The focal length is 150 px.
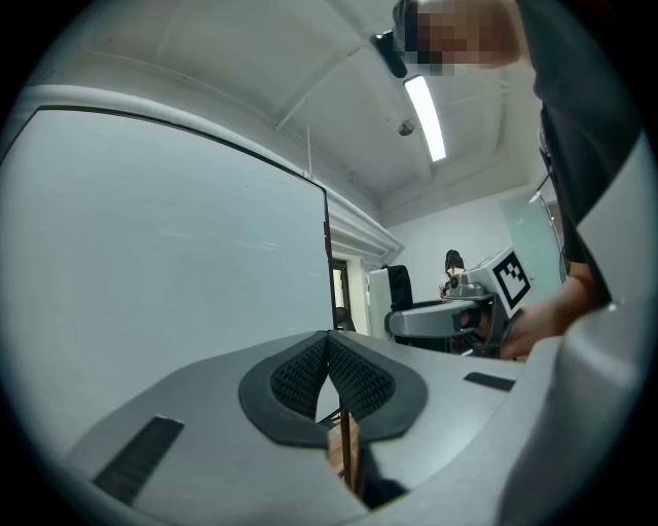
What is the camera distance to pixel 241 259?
356mm

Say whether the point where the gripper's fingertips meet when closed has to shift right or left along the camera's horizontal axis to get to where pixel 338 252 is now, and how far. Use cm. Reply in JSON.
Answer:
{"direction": "right", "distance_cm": 15.7}

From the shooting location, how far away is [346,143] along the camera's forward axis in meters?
2.155

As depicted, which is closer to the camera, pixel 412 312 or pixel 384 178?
pixel 412 312

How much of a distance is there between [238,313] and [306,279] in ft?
0.763

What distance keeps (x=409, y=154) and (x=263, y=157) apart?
3.085m

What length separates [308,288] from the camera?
1.620 feet

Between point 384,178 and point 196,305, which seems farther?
point 384,178

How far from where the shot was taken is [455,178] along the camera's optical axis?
2534 mm

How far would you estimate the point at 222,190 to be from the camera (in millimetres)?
345

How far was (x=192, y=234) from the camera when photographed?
10.98 inches

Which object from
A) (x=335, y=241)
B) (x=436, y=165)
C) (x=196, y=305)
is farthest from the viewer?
(x=436, y=165)

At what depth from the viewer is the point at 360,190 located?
10.360 ft

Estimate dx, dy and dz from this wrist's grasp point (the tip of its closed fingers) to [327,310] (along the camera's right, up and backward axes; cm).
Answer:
(-1.2, -12.3, -41.9)

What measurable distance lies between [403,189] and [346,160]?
1.712 m

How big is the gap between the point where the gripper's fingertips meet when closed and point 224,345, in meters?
0.319

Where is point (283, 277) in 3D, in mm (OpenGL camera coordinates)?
(-131, -50, -435)

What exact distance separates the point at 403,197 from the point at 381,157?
1.265 m

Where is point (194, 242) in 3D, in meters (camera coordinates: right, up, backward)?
(-0.296, 0.039, -0.280)

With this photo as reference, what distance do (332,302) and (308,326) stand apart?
0.438 feet

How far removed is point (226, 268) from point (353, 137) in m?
2.685

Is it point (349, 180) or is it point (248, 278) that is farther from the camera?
point (349, 180)

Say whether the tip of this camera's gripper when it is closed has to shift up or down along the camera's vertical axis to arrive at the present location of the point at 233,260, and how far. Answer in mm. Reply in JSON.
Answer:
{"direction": "up", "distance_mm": 54}

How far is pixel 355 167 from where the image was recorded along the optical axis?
8.871 feet

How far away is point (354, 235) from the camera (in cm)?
235.2

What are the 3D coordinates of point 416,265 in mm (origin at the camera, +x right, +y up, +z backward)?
(1896, -107, -3070)

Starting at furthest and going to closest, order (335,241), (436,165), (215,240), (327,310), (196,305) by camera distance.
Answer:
(436,165)
(335,241)
(327,310)
(215,240)
(196,305)
